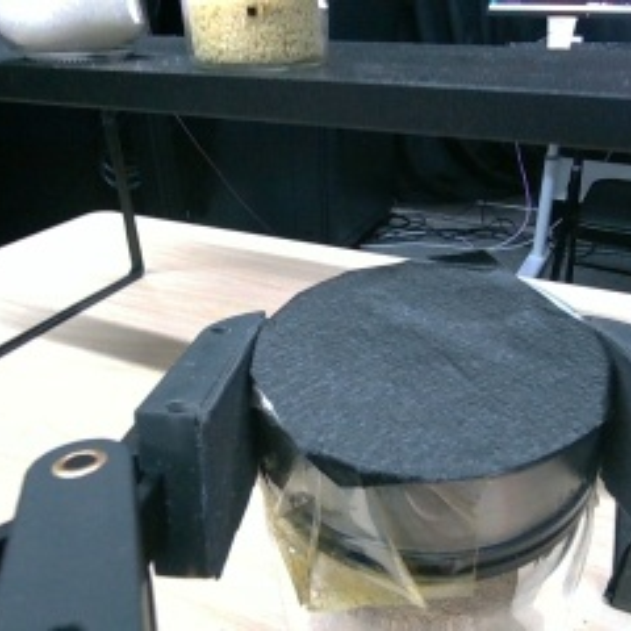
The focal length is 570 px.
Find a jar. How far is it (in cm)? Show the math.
Position in the image: (243, 32)
Opposite edges: (187, 32), (324, 32)
Span in the image = 324 - 187 = 137 px
Physical span: about 5.3 cm
Depth = focal length * physical span / span in the image = 570 * 5.3 / 137 = 22.1 cm
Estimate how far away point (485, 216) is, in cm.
240.5
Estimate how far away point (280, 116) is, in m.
0.21
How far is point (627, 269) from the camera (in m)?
2.05
